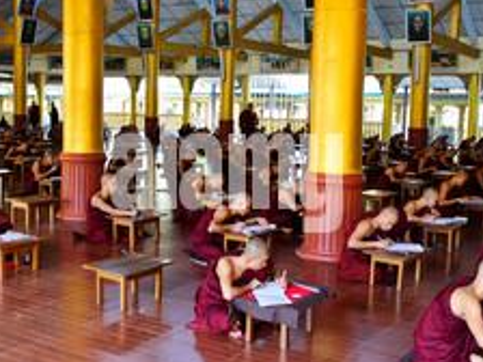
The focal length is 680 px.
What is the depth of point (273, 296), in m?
5.504
